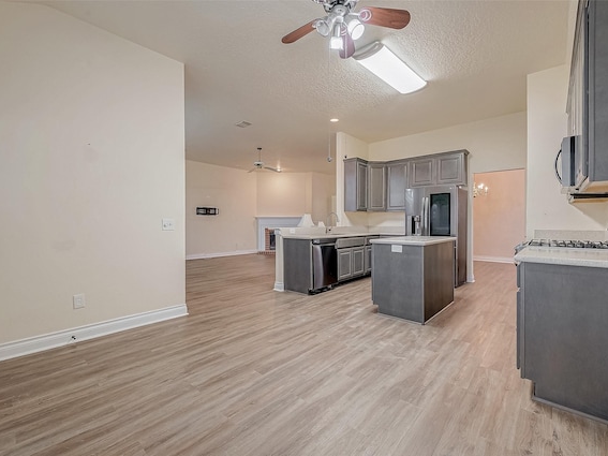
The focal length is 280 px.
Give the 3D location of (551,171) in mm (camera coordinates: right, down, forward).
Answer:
(2998, -686, 3328)

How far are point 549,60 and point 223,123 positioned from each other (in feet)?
16.6

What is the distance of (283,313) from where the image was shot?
349cm

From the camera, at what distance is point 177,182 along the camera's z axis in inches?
136

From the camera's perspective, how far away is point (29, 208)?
8.30ft

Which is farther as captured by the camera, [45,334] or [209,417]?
[45,334]

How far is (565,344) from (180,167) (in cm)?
380

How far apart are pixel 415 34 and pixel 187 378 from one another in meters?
3.72

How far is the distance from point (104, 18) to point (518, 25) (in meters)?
3.95

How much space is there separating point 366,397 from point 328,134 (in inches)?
216

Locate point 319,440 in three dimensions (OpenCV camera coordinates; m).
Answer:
(0.08, 1.10, 1.46)

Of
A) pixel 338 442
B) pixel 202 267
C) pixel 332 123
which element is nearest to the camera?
pixel 338 442

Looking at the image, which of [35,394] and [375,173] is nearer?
[35,394]

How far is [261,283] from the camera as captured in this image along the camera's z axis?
5256mm

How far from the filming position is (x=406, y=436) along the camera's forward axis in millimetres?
1473

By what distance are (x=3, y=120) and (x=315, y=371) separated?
10.6 feet

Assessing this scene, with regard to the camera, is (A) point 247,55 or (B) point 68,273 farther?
(A) point 247,55

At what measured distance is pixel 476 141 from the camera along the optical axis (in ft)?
17.1

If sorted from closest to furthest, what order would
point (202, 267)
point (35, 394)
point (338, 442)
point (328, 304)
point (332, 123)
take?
point (338, 442)
point (35, 394)
point (328, 304)
point (332, 123)
point (202, 267)

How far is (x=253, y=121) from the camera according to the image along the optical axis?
550cm

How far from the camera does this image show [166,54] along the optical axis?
3.31 meters

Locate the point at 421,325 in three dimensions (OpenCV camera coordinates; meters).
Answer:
(1.28, 1.06, 3.03)

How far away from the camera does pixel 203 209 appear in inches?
359
